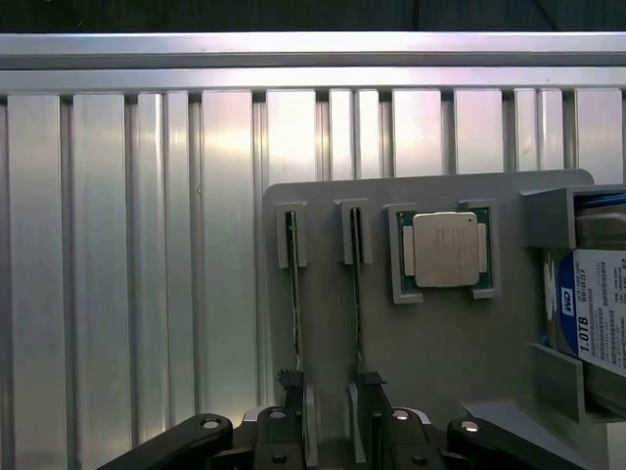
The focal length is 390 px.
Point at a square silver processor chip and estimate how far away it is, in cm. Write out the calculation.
Position in the image: (446, 244)
Edges: (444, 212), (448, 286)
Size in the image = √((448 - 444)² + (286 - 212)²) = 74 px
Real size ≈ 4.3 cm
Distance = focal length · real size / size in the image = 390 · 4.3 / 74 = 22.7 cm
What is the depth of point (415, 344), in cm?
23.4
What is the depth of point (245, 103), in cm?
24.2
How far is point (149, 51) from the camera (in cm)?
23.9
